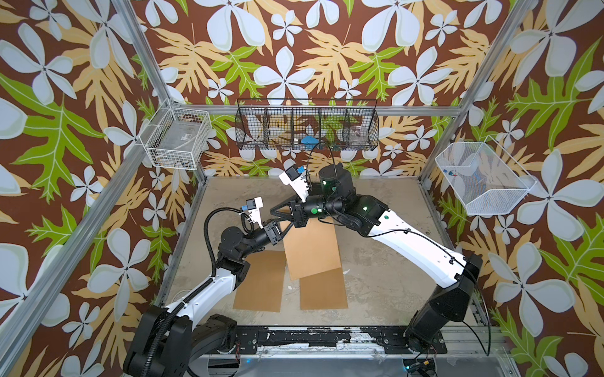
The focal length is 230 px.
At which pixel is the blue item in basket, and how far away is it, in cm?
(311, 142), 95.5 cm
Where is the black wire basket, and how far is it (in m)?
(277, 125), 1.018 m
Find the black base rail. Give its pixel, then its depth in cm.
(258, 340), 76.1 cm
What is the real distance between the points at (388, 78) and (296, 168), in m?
0.597
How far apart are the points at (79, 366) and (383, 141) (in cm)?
127.4
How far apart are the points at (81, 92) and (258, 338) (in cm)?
85.2
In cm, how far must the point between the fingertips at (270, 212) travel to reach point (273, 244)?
9.7
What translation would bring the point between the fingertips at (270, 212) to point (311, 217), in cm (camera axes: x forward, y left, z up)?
-4.8, -10.9, -1.1
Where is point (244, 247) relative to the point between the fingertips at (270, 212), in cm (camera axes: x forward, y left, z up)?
0.3, 7.1, -9.7
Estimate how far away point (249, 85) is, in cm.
89.1
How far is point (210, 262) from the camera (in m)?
0.579
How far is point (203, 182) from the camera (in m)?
1.255
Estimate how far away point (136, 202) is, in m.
0.772
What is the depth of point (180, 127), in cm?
95.3
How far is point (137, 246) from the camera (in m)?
0.765
